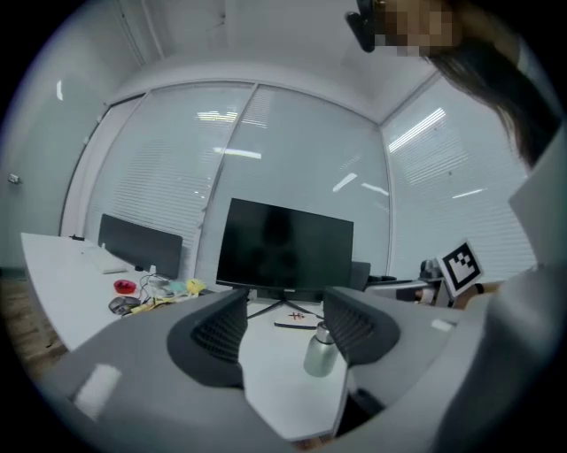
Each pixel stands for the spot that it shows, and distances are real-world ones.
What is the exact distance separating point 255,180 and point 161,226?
1.985ft

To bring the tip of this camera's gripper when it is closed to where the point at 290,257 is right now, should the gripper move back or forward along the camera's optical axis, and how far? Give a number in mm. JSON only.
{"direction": "forward", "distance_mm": 442}

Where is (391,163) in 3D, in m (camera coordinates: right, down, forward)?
(0.910, -0.527, 0.907)

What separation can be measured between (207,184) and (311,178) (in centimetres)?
61.6

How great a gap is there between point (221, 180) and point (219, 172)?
60mm

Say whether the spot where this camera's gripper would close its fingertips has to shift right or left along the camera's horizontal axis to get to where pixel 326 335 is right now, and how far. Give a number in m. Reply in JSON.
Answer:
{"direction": "right", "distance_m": 0.074}

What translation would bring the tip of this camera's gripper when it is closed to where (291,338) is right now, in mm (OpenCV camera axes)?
(14, 312, 239)

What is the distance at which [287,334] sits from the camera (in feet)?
1.197

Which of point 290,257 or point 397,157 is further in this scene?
point 397,157

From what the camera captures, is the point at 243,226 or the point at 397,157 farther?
the point at 397,157

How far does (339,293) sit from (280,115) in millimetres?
1151

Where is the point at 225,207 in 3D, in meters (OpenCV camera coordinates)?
(-0.324, -0.092, 0.686)

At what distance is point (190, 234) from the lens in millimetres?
621

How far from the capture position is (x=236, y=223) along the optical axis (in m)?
0.528

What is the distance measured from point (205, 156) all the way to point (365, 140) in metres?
1.264

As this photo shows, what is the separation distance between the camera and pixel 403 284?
0.139 metres

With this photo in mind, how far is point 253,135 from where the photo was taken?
774 mm

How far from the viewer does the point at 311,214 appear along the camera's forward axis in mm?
605

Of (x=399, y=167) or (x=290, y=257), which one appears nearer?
(x=290, y=257)

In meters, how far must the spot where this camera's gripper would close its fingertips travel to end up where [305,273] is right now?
0.480

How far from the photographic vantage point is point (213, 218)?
665mm

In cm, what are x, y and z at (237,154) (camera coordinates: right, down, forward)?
(-28.9, -43.1, 73.8)

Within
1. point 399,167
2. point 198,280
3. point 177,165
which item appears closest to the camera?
point 198,280

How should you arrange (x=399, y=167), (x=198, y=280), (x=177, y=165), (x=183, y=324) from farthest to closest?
(x=399, y=167), (x=177, y=165), (x=198, y=280), (x=183, y=324)

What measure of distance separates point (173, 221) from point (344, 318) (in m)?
0.853

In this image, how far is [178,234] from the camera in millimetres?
607

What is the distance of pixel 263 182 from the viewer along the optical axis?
29.16 inches
